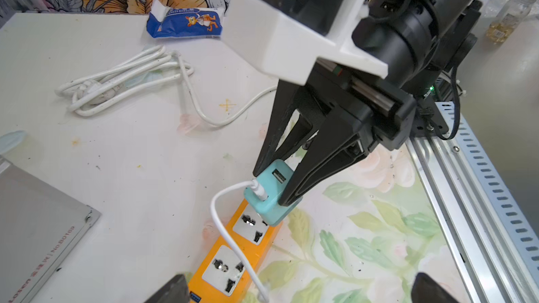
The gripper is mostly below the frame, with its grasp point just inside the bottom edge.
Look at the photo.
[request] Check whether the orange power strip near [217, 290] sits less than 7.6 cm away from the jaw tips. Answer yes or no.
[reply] no
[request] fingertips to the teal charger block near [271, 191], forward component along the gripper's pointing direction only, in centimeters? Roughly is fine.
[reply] 8 cm
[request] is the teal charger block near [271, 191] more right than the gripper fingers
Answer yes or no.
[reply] no
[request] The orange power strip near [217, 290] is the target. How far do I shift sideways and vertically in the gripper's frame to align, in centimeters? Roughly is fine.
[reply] left by 8 cm, down by 12 cm
